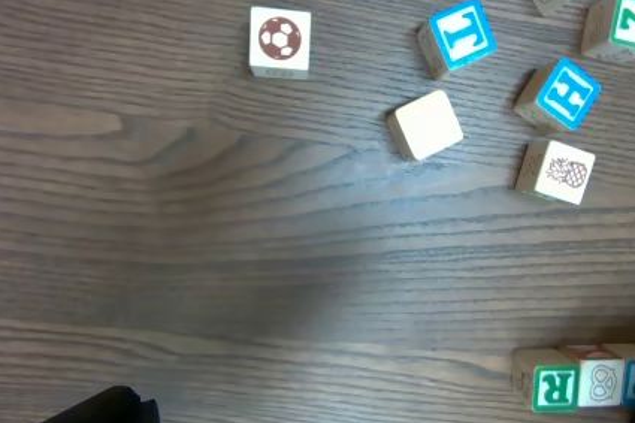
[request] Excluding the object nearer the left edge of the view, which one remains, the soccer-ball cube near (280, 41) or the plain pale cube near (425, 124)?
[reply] the plain pale cube
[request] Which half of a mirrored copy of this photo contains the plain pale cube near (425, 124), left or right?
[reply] left
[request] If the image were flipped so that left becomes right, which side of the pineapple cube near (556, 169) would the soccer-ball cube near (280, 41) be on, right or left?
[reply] right
